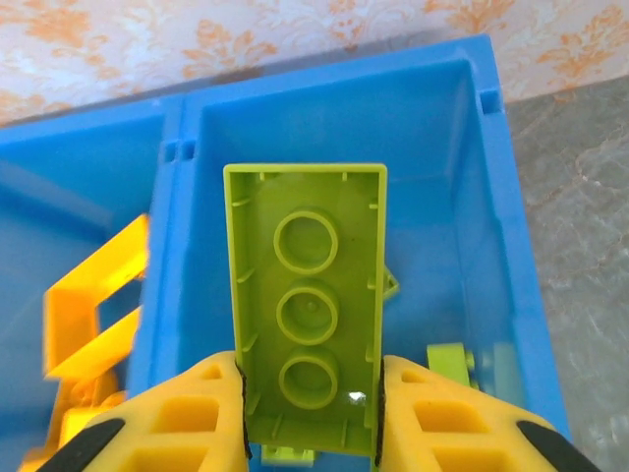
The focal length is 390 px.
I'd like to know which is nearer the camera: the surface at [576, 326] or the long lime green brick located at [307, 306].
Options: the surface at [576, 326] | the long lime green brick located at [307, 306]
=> the long lime green brick located at [307, 306]
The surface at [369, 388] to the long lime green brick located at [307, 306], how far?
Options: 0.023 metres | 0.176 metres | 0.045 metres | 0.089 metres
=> 0.023 metres
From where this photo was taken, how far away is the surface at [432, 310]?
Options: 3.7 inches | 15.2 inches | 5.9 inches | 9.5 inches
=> 9.5 inches
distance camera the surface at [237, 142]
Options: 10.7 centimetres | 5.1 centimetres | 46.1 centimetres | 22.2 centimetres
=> 22.2 centimetres
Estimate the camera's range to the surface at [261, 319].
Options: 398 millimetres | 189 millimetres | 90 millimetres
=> 90 millimetres
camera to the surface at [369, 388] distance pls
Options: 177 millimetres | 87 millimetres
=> 87 millimetres
